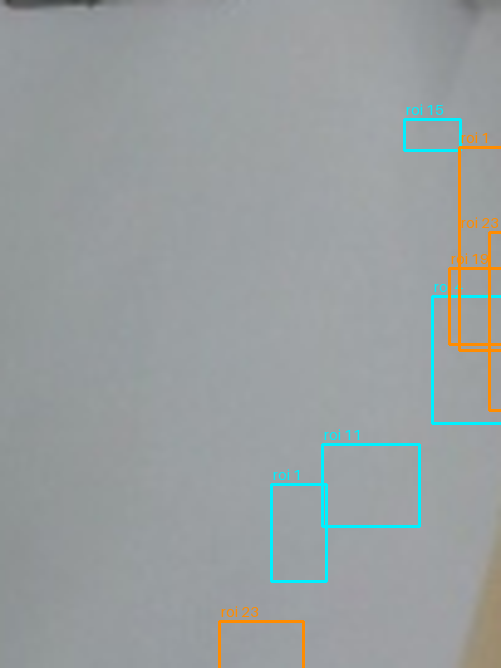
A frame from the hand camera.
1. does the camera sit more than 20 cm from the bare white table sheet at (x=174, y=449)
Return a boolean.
True
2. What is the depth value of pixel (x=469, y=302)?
42 cm.
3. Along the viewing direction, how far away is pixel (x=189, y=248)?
30 cm.
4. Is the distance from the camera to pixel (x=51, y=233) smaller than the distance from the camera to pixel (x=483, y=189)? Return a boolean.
True
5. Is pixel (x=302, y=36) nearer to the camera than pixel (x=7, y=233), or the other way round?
Pixel (x=7, y=233).
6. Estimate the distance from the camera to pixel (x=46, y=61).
27 cm.
